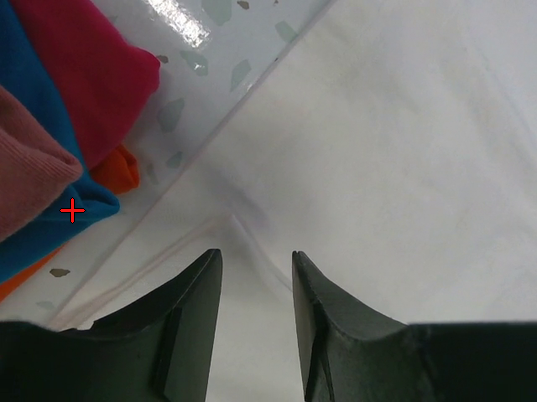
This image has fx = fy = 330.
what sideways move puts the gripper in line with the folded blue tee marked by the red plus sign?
left by 4.8 cm
